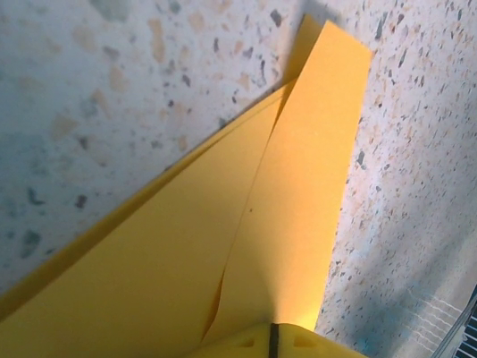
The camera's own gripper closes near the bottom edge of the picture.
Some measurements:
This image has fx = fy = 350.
Q1. Quick one: in the hand's frame, is the orange-yellow paper at x=113, y=312 up or down from the tool line, and how far?
A1. 3.4 cm up.

Q2. lateral offset of the orange-yellow paper at x=113, y=312 from the end effector's fingertips.
A2. 2.5 cm left.

